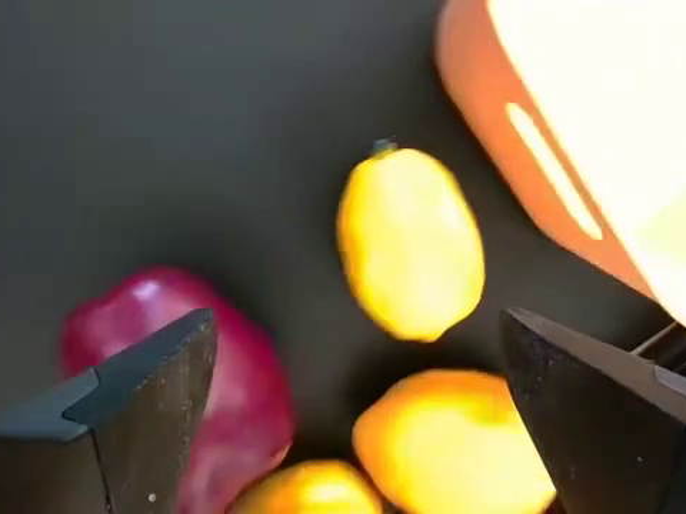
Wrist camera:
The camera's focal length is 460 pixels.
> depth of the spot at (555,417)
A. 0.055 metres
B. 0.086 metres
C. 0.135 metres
B
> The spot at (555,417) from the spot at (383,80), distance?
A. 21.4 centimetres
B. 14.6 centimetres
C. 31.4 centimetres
B
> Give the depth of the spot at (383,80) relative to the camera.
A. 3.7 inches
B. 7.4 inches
B
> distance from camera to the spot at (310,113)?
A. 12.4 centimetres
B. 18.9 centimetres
B
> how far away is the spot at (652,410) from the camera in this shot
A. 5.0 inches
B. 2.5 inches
B
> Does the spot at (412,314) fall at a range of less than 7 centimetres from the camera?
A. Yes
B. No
B
